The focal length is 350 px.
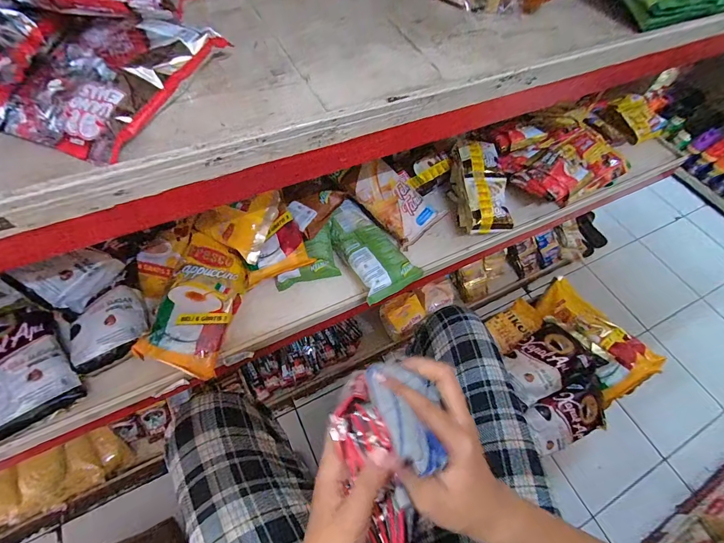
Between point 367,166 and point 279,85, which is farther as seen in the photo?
point 367,166

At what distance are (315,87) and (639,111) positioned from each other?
1008mm

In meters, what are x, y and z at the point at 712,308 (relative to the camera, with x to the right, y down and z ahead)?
(1.254, 0.130, 1.262)

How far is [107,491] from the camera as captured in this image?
2.924 ft

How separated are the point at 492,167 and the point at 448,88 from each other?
444 mm

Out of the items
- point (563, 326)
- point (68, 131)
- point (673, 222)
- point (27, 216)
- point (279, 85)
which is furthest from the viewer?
point (673, 222)

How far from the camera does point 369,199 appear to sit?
27.73 inches

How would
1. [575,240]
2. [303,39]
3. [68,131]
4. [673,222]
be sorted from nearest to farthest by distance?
[68,131]
[303,39]
[575,240]
[673,222]

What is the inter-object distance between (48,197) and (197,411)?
32.9 cm

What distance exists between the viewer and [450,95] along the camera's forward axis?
343 mm

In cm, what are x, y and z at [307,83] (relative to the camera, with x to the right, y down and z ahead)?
(-5.4, -18.6, 34.4)

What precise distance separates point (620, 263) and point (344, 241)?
4.313 feet

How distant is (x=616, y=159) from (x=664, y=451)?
0.873 meters

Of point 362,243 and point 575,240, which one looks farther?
point 575,240

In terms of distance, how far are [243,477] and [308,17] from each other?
55.6 cm

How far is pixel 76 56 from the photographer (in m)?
0.309

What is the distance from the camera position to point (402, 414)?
241 mm

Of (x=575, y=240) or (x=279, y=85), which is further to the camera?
(x=575, y=240)

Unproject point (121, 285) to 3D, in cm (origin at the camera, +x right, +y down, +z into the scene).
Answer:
(-39.8, 2.4, 57.8)

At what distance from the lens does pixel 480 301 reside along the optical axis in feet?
3.793

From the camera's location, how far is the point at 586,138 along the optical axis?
80.1 centimetres

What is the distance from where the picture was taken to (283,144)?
30.3 centimetres

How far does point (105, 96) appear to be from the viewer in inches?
10.82
